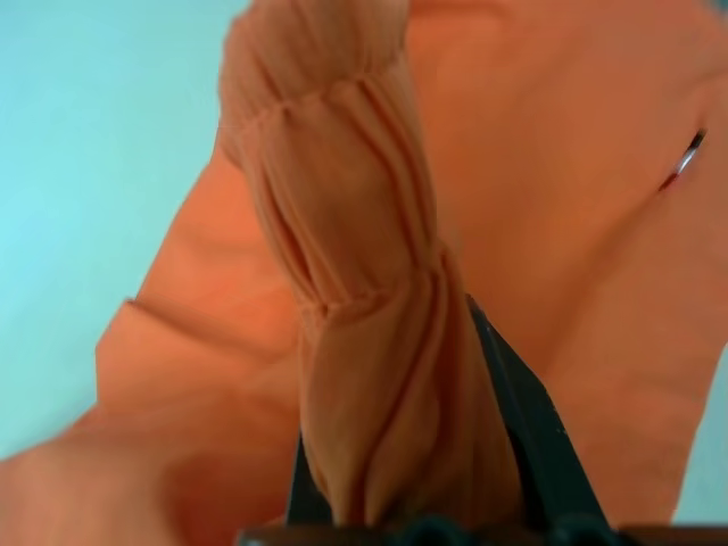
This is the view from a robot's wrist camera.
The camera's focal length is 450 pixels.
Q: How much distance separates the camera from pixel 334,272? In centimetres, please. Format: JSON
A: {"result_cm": 6.3}
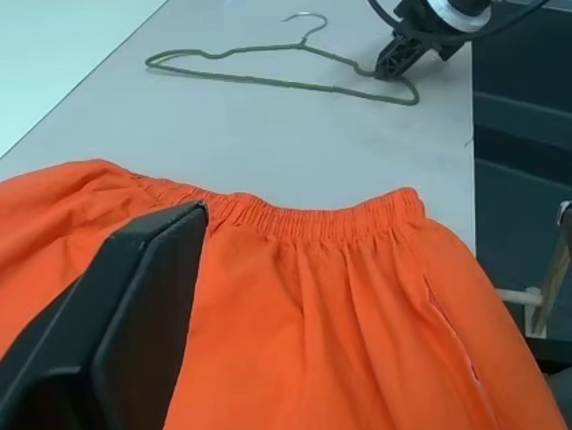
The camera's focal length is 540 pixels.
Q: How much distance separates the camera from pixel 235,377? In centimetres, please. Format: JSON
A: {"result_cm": 27.6}
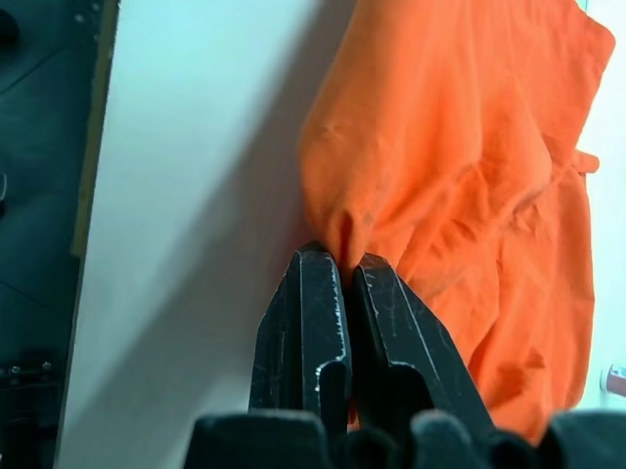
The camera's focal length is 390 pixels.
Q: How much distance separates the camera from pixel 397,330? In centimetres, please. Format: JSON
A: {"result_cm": 6.3}
